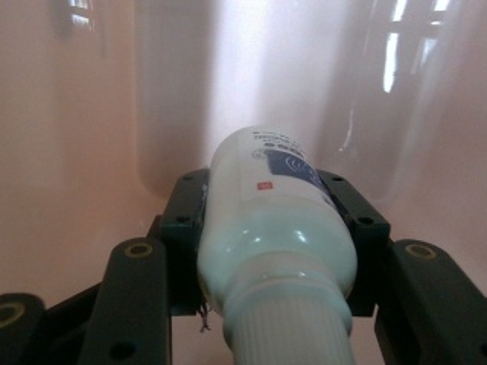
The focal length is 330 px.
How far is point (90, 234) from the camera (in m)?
0.199
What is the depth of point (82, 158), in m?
0.178
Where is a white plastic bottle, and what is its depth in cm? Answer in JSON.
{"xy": [277, 256], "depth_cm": 6.3}
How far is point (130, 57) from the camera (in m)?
0.156
